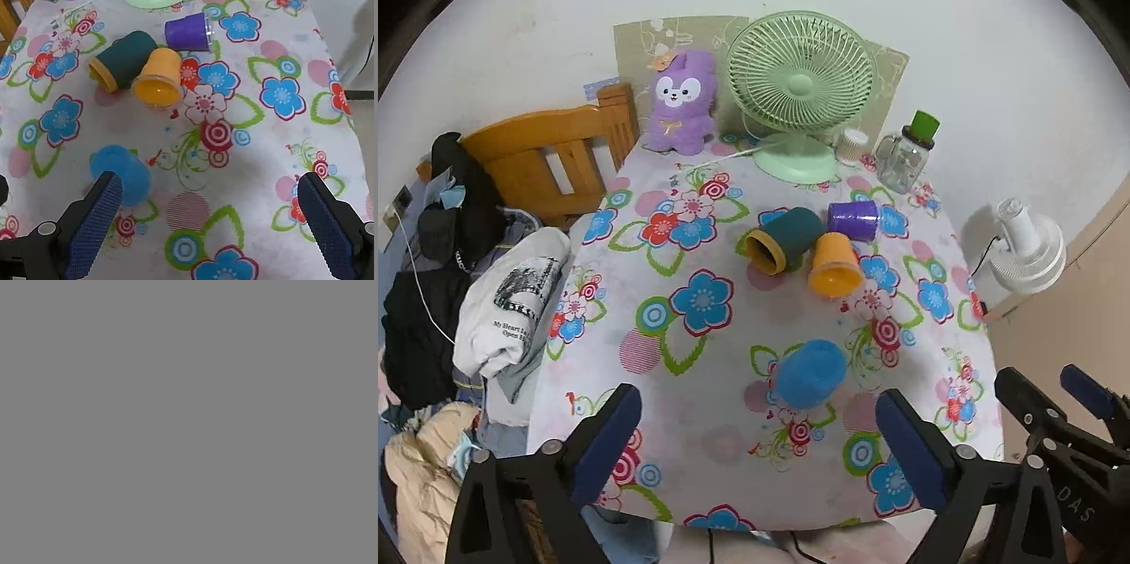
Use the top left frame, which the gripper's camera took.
3 cm of clearance, enough for the purple cup at (188, 35)? Answer in JSON.
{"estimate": false}

Let me know the depth of the dark teal cup at (123, 64). I need it in centimetres. Answer in JSON.
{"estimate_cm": 38.5}

Checking: how far is the purple cup at (188, 35) from my camera right now, in centimetres? Answer in JSON.
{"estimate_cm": 41.7}

